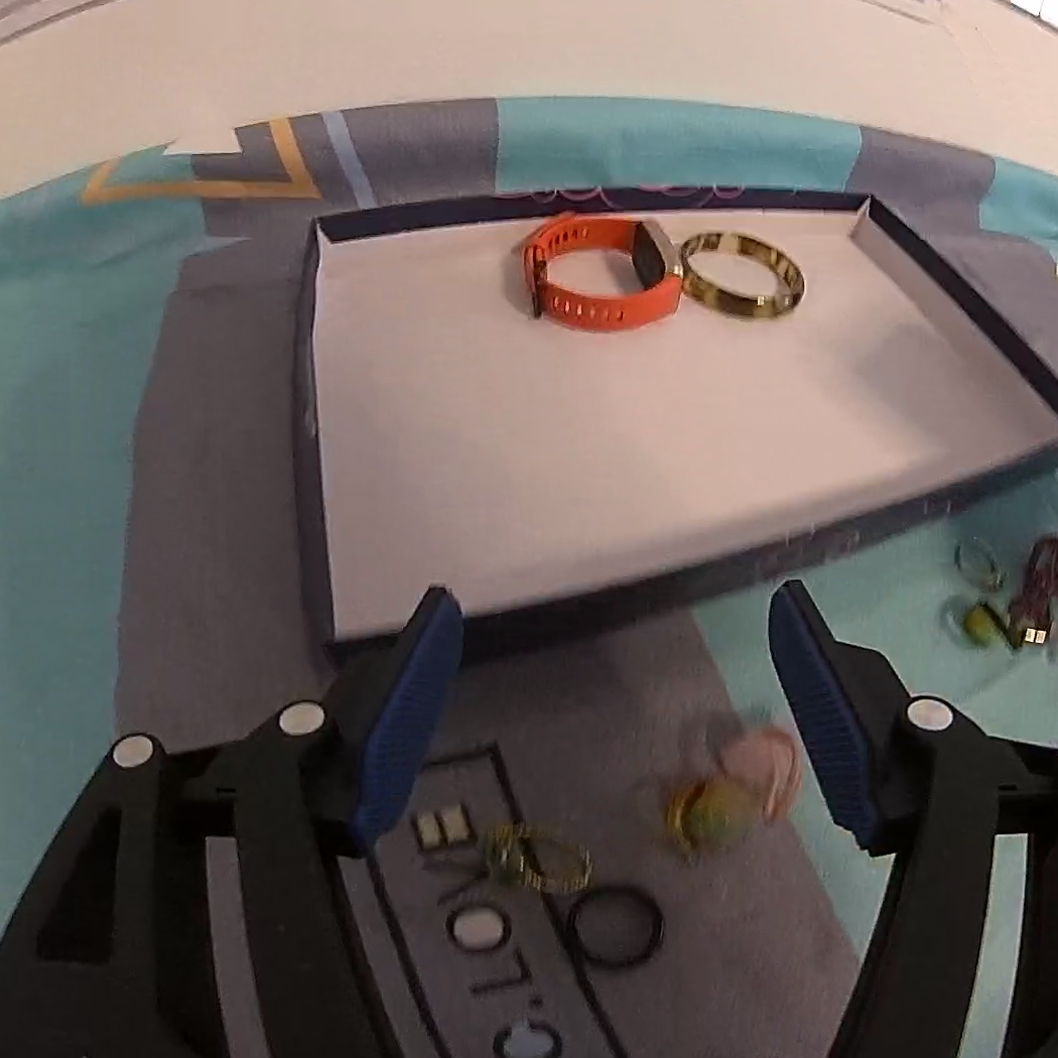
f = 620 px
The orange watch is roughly 62 mm across.
